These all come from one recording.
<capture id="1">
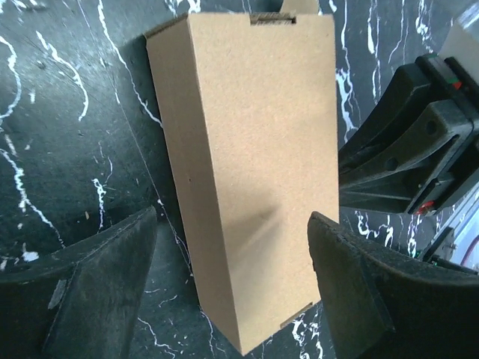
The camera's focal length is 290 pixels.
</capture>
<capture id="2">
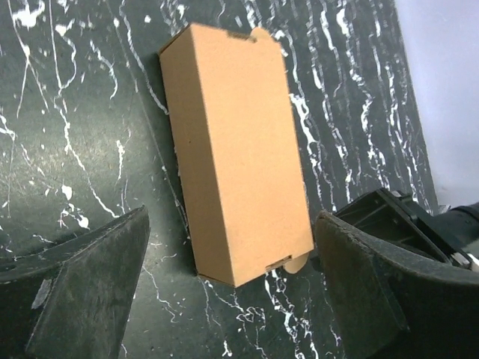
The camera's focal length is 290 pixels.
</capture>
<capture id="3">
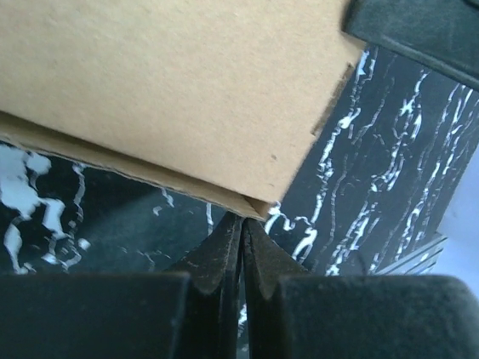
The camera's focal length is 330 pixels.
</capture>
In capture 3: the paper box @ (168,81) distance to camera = 0.082 m.
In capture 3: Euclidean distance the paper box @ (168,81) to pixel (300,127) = 0.054 m.
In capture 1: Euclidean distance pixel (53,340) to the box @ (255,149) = 0.108 m.
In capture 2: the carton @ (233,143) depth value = 0.207 m.
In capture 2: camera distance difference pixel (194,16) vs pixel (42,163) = 0.082 m.
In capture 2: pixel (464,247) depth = 0.220 m.
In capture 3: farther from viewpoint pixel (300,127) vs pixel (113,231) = Pixel (113,231).
